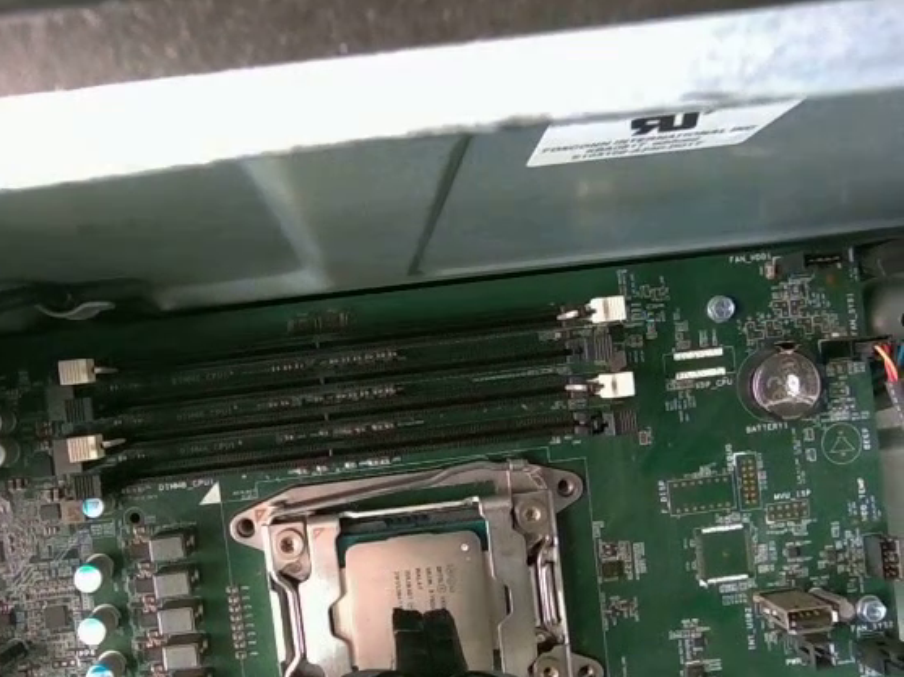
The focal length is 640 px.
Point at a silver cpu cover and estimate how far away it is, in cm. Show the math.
Position in the image: (479, 557)
Opposite edges: (279, 610), (561, 578)
Size in pixels = √((561 - 279)² + (610 - 578)²) = 284 px
True size ≈ 8.1 cm
Distance from the camera = focal length · true size / size in pixels = 640 · 8.1 / 284 = 18.3 cm
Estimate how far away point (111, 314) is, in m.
0.179
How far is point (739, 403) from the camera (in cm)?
19.0
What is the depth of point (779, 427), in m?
0.190
